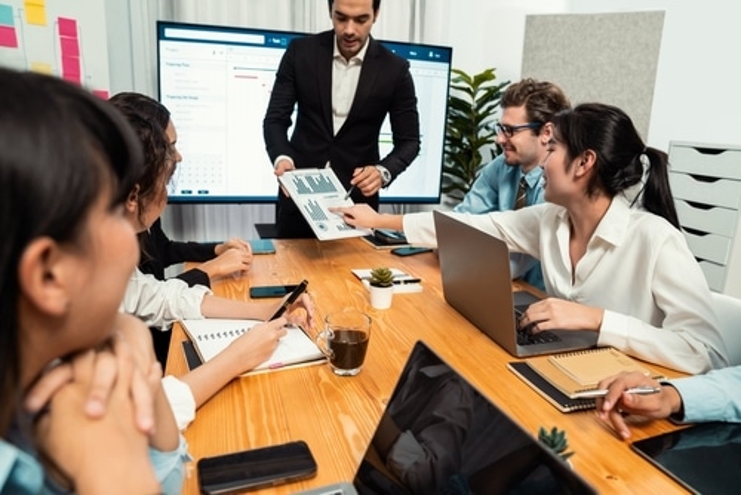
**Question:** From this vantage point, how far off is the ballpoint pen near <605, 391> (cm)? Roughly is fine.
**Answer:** 122

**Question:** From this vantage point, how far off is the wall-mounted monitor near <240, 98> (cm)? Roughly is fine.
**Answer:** 287

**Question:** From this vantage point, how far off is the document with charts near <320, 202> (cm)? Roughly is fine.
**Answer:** 198

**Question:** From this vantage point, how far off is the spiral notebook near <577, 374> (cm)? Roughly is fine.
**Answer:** 128

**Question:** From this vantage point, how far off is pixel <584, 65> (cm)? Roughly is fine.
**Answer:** 302

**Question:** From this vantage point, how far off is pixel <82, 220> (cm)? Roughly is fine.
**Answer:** 82

